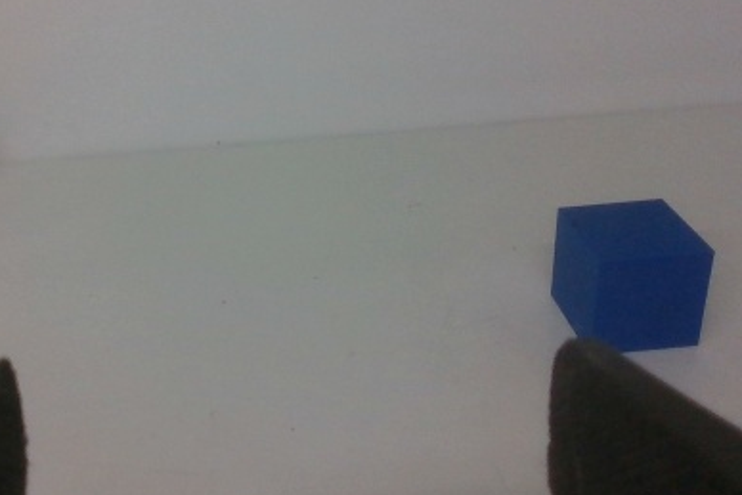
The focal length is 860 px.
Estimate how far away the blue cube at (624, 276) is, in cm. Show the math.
Real size ≈ 7.1 cm
Edge pixels: (553, 276), (710, 276)
Apparent size = 710 - 553 = 157 px
Depth = focal length · real size / apparent size = 860 · 7.1 / 157 = 38.9 cm
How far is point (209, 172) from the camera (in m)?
0.625
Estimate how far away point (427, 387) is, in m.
0.391
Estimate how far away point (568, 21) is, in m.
0.621
